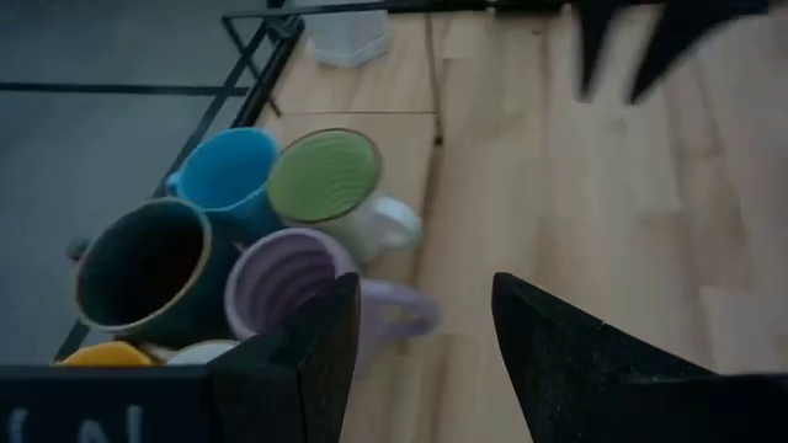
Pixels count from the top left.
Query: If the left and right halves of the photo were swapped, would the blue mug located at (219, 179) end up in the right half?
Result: yes
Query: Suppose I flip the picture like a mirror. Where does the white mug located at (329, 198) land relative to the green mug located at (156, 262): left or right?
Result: left
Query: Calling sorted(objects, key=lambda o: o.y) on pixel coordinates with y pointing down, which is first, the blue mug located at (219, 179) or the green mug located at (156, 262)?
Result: the blue mug
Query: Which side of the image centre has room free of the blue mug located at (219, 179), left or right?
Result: right
